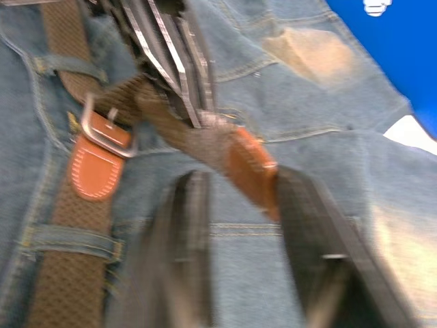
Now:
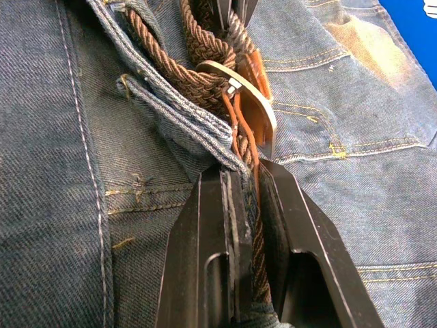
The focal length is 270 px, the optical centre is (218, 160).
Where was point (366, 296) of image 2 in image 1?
on the gripper
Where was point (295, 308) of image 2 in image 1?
on the gripper
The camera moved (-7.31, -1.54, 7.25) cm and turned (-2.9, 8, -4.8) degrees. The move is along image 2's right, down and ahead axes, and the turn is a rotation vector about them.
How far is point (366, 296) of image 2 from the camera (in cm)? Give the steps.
Same point in image 1: it moves with the camera, so can't triangulate
Depth by eye ≈ 5.3 cm
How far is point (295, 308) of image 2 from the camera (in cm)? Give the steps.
Same point in image 1: it moves with the camera, so can't triangulate
Depth by eye ≈ 6.3 cm
